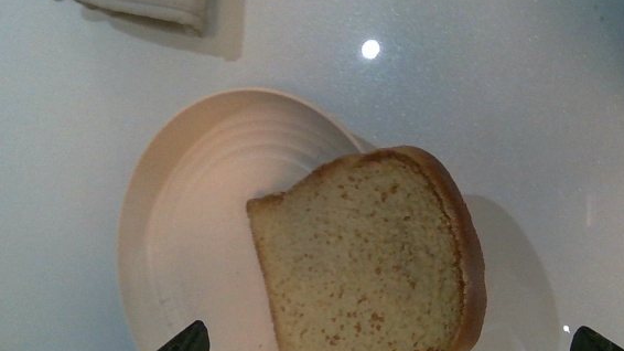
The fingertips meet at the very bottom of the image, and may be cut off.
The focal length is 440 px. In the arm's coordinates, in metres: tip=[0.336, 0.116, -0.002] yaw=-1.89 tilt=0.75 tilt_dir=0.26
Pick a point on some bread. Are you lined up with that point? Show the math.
Bread: pixel (368, 247)
Where the gripper would land if lowered vertically: (470, 314)
Error right in the image ≈ -0.050 m
Error up in the image ≈ 0.029 m
Image right, in the arm's axes = (cos(yaw), sin(yaw)) = (cos(-1.89), sin(-1.89)) = (-0.314, -0.949)
Image up, in the arm's axes = (-sin(yaw), cos(yaw)) = (0.949, -0.314)
Move = error right · image right + error up · image up = -0.050 · (-0.314, -0.949) + 0.029 · (0.949, -0.314) = (0.043, 0.038) m
Target = tip + move = (0.336, 0.116) + (0.043, 0.038) = (0.379, 0.154) m
Distance to move = √(0.043² + 0.038²) = 0.057 m
Lined up (within 0.02 m)? 0.057 ≥ 0.02, so no
